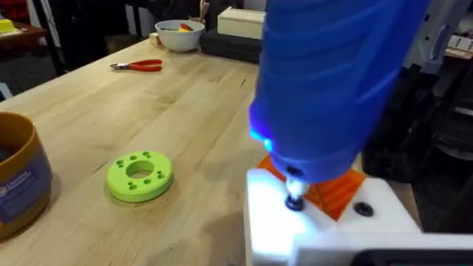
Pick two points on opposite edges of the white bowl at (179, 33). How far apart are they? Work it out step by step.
True size ≈ 12.5 cm
Edges: (158, 35), (199, 35)
Apparent size = 199 - 158 = 41 px
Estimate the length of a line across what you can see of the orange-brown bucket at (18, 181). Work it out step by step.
True size ≈ 12.9 cm
Edges: (26, 117), (26, 226)
Apparent size = 226 - 117 = 109 px
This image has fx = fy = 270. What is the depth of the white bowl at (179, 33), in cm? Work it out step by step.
Distance from the camera = focal length * true size / apparent size = 270 * 12.5 / 41 = 82.3 cm
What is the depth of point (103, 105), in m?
0.56
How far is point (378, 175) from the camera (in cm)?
42.0
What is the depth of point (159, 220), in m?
0.33
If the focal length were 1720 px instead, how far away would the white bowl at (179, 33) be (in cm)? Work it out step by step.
Distance from the camera = focal length * true size / apparent size = 1720 * 12.5 / 41 = 524.4 cm
